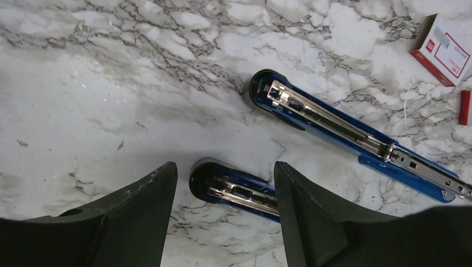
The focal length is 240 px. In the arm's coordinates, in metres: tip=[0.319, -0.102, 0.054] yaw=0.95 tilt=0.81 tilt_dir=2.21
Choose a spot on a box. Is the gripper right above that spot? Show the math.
Box: pixel (439, 50)
Where the gripper would land: (219, 161)
Error right in the image ≈ 0.220 m
Error up in the image ≈ 0.092 m
Image right, in the arm's axes = (cos(yaw), sin(yaw)) = (cos(0.95), sin(0.95)) = (0.582, 0.813)
Image up, in the arm's axes = (-sin(yaw), cos(yaw)) = (-0.813, 0.582)
Move = error right · image right + error up · image up = 0.220 · (0.582, 0.813) + 0.092 · (-0.813, 0.582) = (0.053, 0.232) m
Goal = tip + move = (0.319, -0.102) + (0.053, 0.232) = (0.372, 0.130) m
Distance to move = √(0.053² + 0.232²) = 0.238 m
Lined up (within 0.02 m)? 0.238 ≥ 0.02, so no
